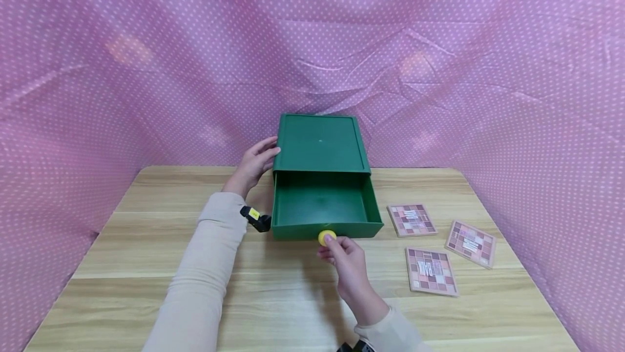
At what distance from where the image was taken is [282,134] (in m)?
0.505

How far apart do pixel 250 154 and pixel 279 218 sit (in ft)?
0.481

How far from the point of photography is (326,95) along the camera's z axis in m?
0.546

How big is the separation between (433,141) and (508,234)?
13.67 inches

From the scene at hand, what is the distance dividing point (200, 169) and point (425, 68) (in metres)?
0.678

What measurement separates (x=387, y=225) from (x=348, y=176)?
227 mm

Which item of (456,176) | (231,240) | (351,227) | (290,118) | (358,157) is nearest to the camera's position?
(231,240)

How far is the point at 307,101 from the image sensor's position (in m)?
0.564

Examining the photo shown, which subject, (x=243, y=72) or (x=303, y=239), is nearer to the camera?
(x=243, y=72)

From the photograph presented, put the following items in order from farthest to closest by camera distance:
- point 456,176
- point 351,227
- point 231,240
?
point 456,176
point 351,227
point 231,240

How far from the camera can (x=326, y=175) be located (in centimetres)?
49.1

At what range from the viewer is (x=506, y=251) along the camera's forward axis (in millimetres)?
580

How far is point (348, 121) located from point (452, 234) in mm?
416

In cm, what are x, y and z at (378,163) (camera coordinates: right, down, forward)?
(20.2, -4.7, 76.4)

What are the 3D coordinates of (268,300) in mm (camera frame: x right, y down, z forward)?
(-98, 279, 476)

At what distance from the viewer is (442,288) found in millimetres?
512

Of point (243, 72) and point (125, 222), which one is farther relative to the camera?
point (125, 222)

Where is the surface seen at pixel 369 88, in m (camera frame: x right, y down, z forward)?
(0.127, -0.232, 0.562)

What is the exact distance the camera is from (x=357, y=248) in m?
0.380

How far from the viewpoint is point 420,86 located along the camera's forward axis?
56.5cm

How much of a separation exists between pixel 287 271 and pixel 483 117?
0.658 m

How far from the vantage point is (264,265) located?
524mm

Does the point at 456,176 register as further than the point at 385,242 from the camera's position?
Yes
